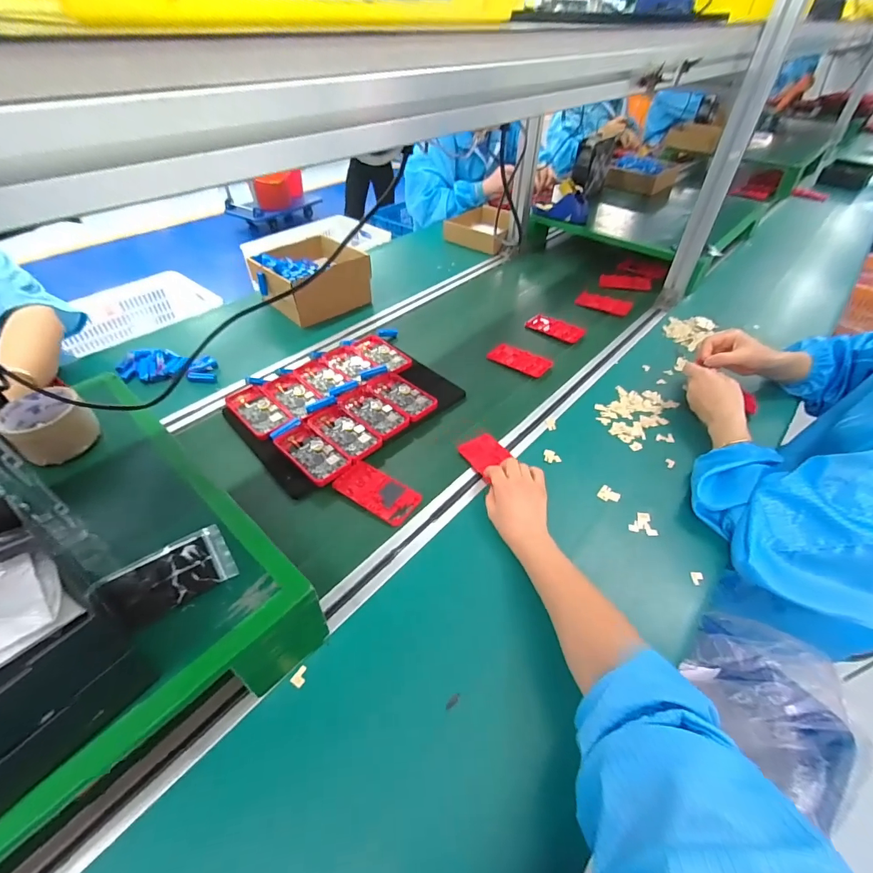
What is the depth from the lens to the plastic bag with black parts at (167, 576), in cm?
41.6
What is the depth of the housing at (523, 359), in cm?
87.5
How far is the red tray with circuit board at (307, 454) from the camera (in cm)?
66.9
